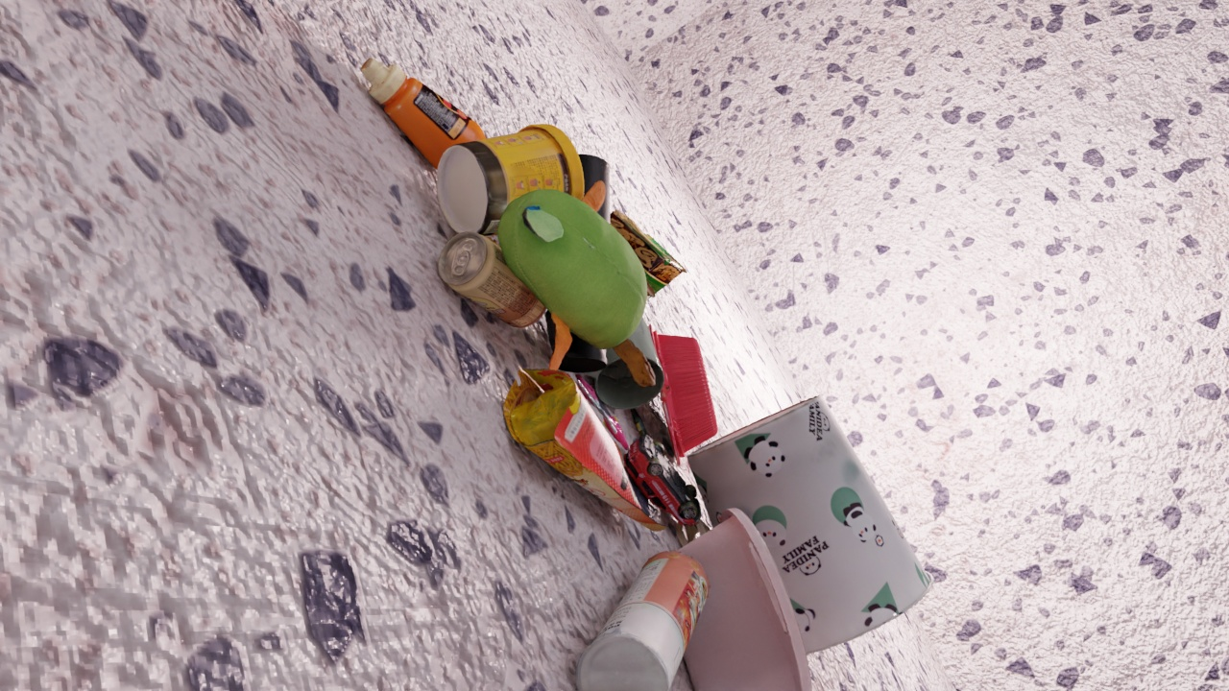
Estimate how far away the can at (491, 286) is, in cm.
85.9
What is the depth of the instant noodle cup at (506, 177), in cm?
91.3
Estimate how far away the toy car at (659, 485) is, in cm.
101.9
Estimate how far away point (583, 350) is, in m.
0.951
